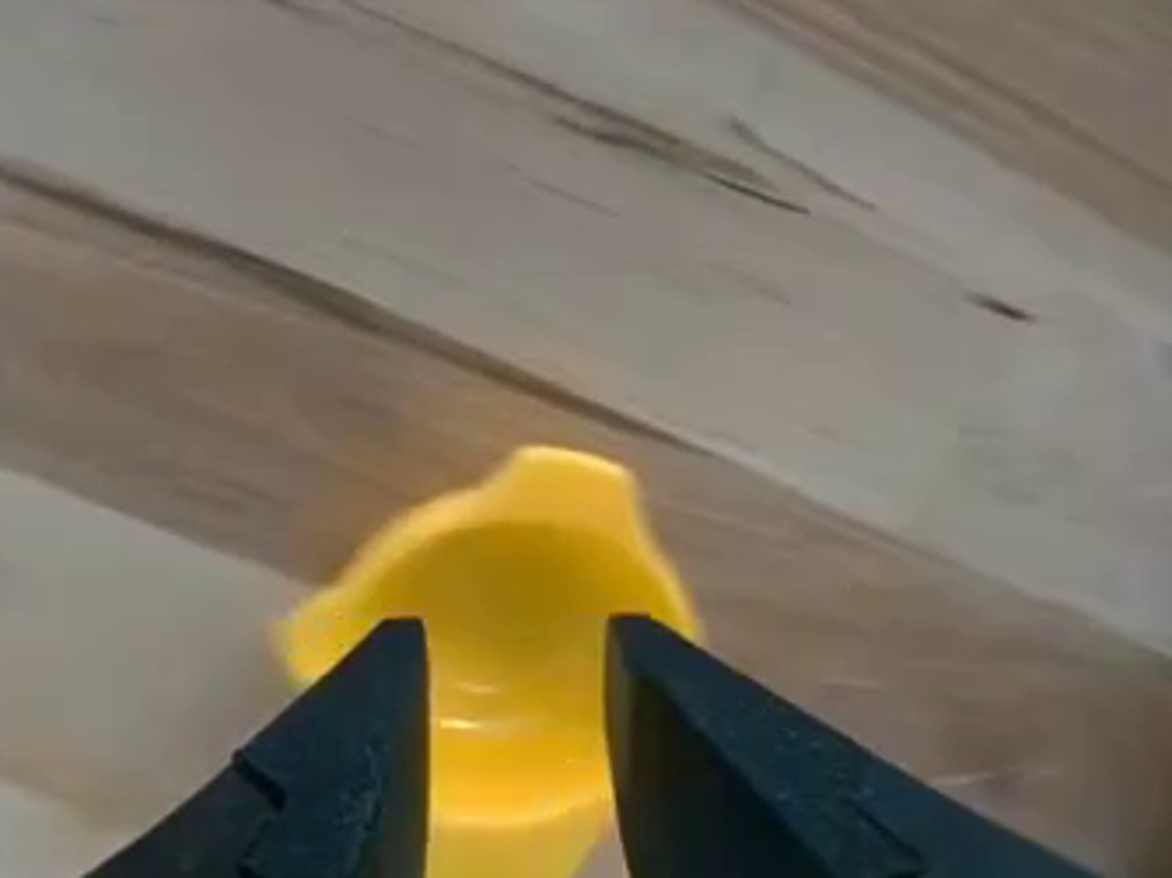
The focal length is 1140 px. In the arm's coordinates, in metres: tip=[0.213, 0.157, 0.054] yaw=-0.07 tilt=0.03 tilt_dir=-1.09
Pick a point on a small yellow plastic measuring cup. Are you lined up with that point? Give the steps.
Small yellow plastic measuring cup: at (519, 557)
Where the gripper would land: (484, 415)
Offset right in the picture ≈ 0.004 m
Offset up in the picture ≈ -0.015 m
Picture right, in the arm's axes = (cos(yaw), sin(yaw)) = (cos(-0.07), sin(-0.07)) = (0.998, -0.070)
Picture up, in the arm's axes = (-sin(yaw), cos(yaw)) = (0.070, 0.998)
Move = offset right × picture right + offset up × picture up = 0.004 × (0.998, -0.070) + (-0.015) × (0.070, 0.998) = (0.003, -0.015) m
Goal = tip + move = (0.213, 0.157) + (0.003, -0.015) = (0.216, 0.142) m
Length of the move = √(0.003² + (-0.015)²) = 0.015 m
Lined up (within 0.02 m)? 0.015 < 0.02, so yes
